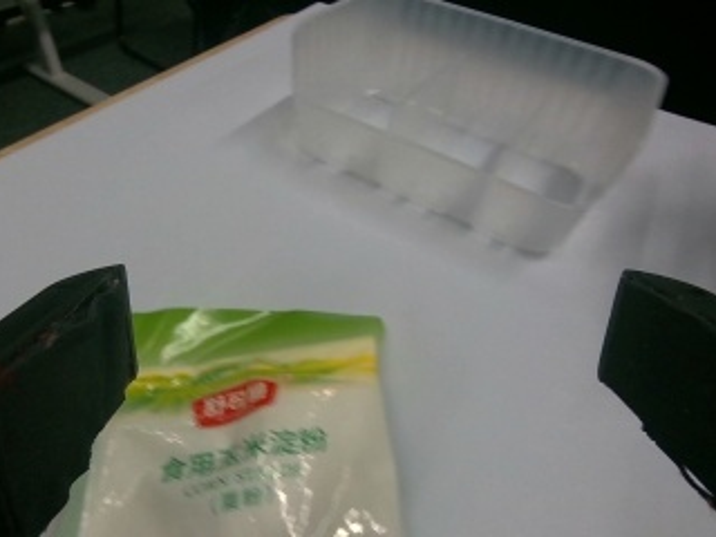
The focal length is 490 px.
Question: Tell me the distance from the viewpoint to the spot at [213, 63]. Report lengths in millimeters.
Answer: About 472 mm.

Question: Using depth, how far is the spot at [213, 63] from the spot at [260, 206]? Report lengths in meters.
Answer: About 0.224 m.

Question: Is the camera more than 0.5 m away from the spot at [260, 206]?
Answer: No.

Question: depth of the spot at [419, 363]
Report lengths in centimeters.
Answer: About 26.8 cm.

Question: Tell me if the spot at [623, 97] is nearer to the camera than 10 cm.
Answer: No.

